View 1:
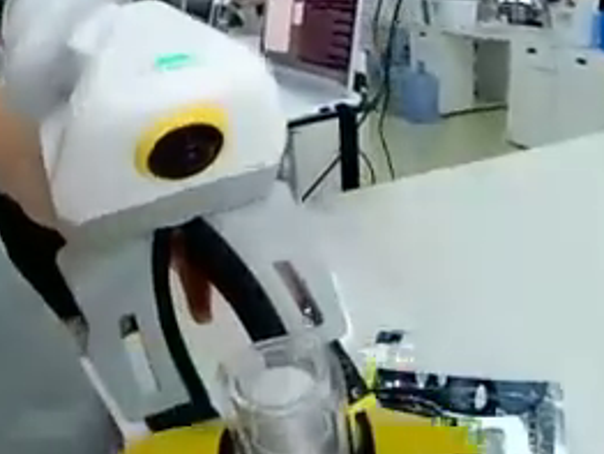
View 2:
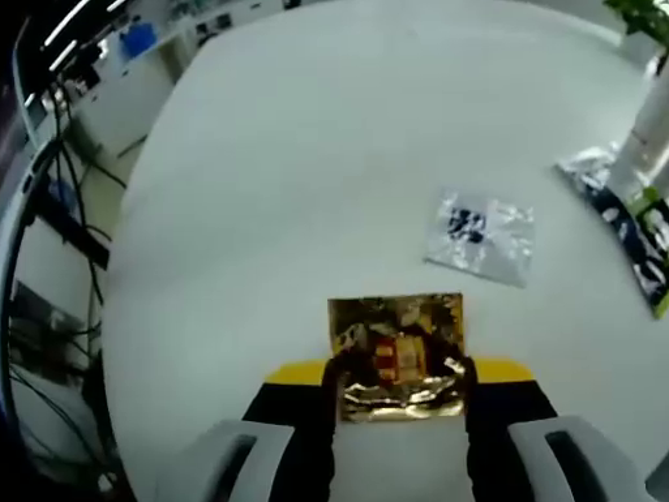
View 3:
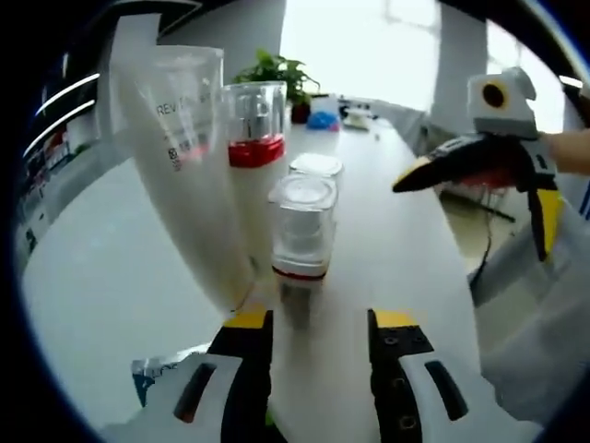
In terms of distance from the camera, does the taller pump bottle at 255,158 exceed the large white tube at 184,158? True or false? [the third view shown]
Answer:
true
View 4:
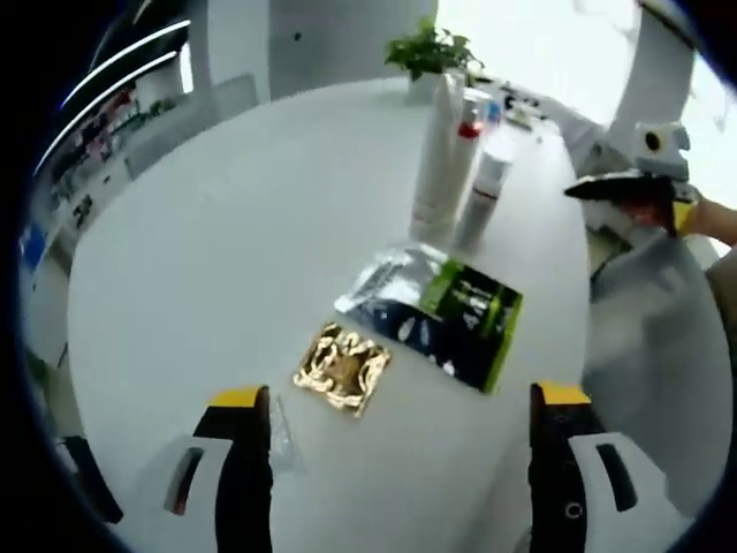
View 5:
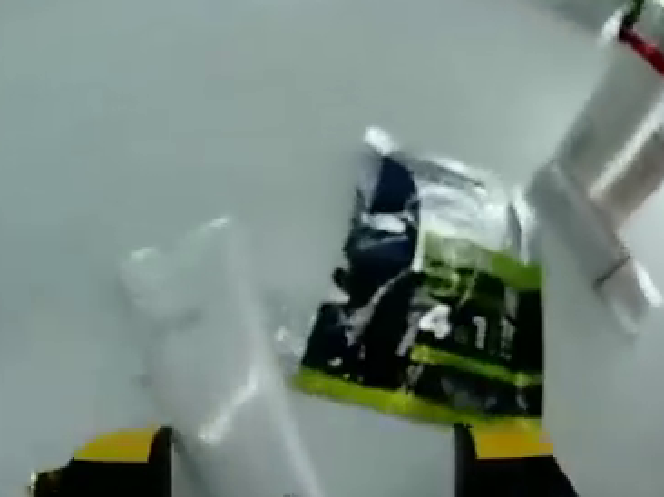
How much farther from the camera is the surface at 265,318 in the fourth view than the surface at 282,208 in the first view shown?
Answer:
1.2 inches
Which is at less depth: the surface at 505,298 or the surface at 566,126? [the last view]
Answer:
the surface at 505,298
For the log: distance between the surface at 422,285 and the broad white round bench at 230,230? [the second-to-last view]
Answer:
10.0 inches
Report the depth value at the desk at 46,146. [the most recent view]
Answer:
7.9 inches
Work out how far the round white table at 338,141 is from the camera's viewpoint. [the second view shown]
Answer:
8.5 inches
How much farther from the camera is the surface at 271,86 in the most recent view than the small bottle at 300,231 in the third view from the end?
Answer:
7.0 inches
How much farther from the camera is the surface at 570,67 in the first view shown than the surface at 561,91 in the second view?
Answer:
82.6 inches
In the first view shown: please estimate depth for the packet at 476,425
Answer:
12.1 inches
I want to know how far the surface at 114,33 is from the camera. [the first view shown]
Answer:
4.6 inches
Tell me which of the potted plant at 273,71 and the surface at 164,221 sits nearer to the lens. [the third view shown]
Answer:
the surface at 164,221
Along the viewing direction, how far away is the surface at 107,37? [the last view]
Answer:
11.1 inches
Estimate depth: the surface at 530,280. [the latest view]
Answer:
7.7 inches
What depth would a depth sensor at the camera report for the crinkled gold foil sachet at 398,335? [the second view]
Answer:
4.8 inches
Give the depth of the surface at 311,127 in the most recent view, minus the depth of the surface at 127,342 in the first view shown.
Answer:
3.7 inches
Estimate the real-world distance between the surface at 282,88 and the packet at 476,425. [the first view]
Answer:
22.8 inches
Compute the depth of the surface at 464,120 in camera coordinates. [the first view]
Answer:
138.8 inches
